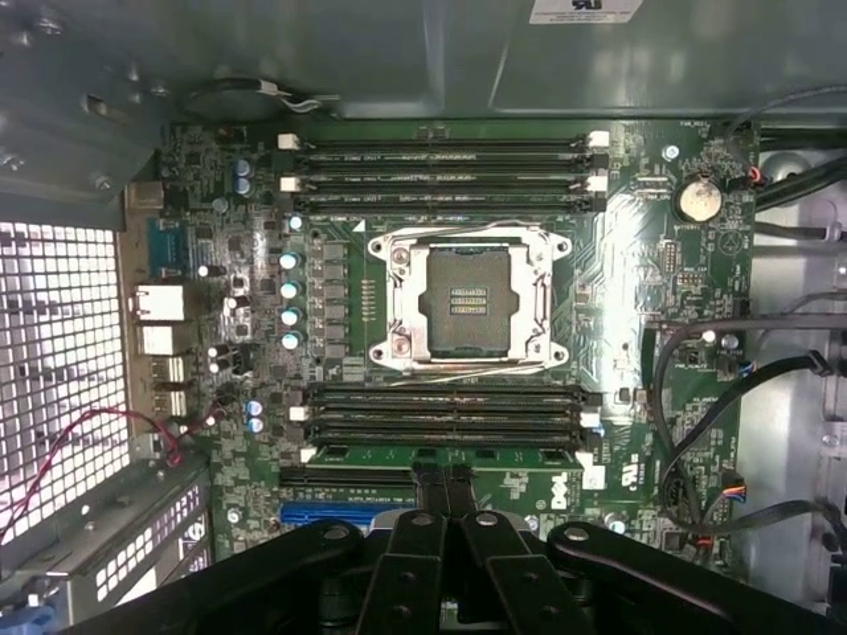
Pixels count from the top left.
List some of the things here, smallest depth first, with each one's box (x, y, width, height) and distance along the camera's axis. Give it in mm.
- black cable: [724, 85, 123, 87]; 214 mm
- black cable: [179, 78, 144, 37]; 215 mm
- black cable: [761, 124, 86, 19]; 255 mm
- black cable: [659, 355, 162, 141]; 259 mm
- black cable: [758, 134, 89, 18]; 260 mm
- black cable: [756, 157, 91, 56]; 261 mm
- black cable: [651, 314, 196, 234]; 261 mm
- green computer motherboard: [148, 118, 606, 442]; 268 mm
- black cable: [754, 222, 93, 20]; 270 mm
- red wire: [0, 407, 192, 138]; 275 mm

